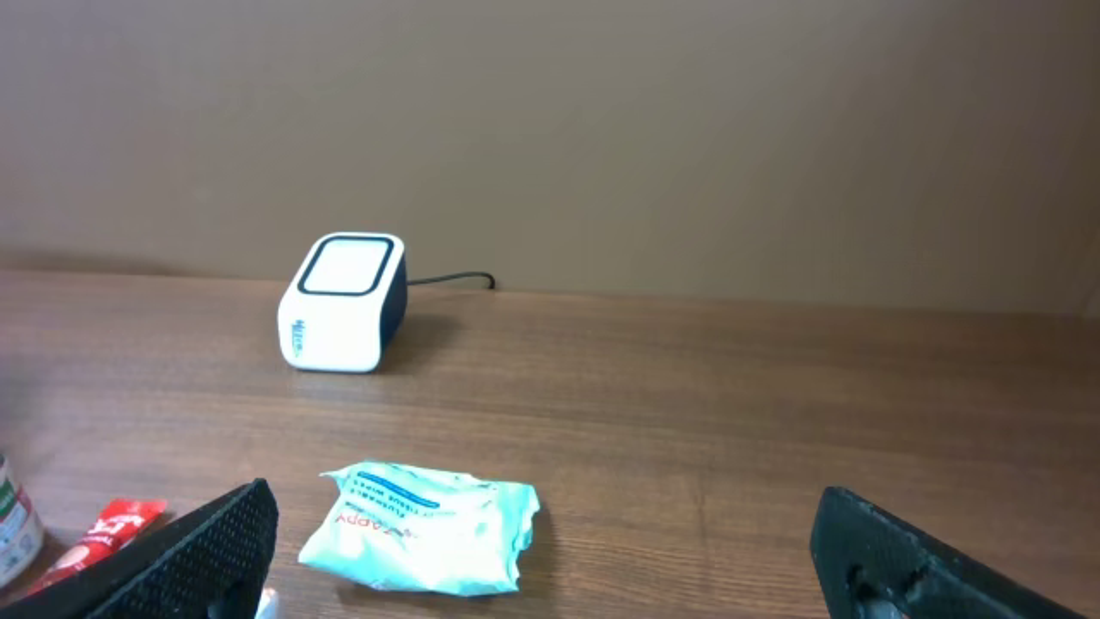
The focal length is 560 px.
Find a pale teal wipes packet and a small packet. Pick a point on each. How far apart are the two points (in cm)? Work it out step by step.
Pale teal wipes packet: at (425, 530), depth ≈ 28.7 cm
Small packet: at (128, 516), depth ≈ 31.6 cm
Offset in the image plane ≈ 17.7 cm
Depth offset = 31.6 - 28.7 = 2.9 cm
Total distance = √(offset in the image plane² + depth offset²) = √(17.7² + 2.9²) = 17.9 cm
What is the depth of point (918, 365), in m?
0.495
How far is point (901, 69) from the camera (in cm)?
50.3
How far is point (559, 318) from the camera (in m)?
0.578
